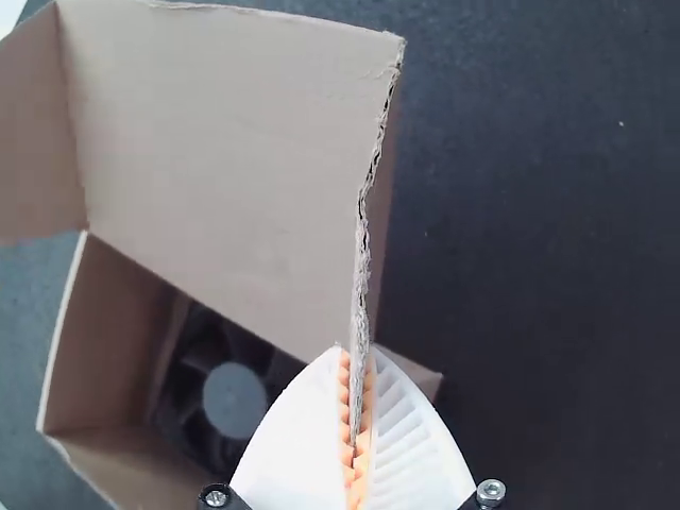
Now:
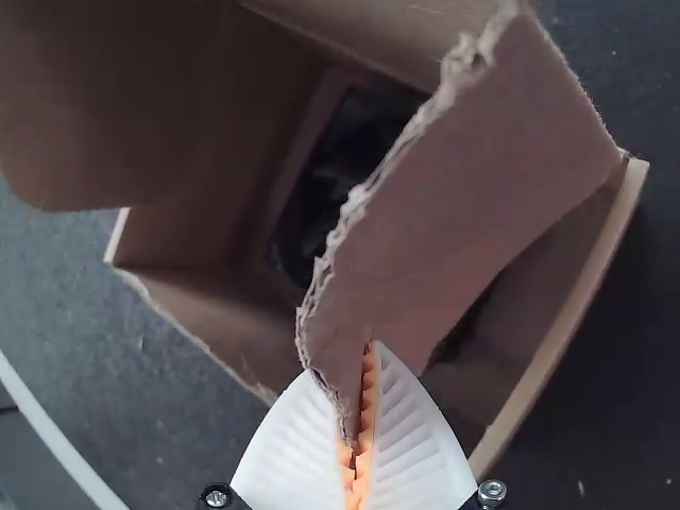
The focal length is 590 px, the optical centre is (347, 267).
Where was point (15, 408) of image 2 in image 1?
out of view
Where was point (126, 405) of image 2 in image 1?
out of view
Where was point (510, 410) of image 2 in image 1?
out of view
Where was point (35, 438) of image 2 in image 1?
out of view
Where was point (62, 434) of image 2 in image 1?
out of view
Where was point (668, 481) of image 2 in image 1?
out of view
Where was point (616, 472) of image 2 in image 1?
out of view
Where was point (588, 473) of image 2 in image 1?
out of view
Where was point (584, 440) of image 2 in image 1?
out of view
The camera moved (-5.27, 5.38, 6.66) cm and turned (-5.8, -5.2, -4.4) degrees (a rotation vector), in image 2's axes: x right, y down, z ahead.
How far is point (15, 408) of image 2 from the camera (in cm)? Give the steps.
Match in image 1: out of view, so can't triangulate
Depth by eye ≈ 42.5 cm
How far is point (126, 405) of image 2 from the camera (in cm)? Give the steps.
Match in image 1: out of view, so can't triangulate
Depth by eye ≈ 35.3 cm
